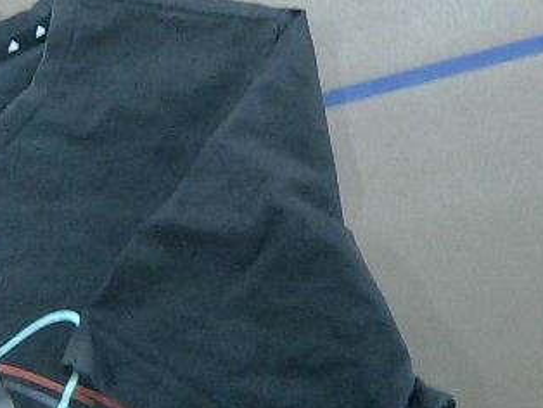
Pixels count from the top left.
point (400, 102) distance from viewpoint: 43.6 centimeters.
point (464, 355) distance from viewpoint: 39.0 centimeters.
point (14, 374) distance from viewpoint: 42.1 centimeters.
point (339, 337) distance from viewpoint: 39.8 centimeters.
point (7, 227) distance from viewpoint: 44.8 centimeters.
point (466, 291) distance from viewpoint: 39.9 centimeters.
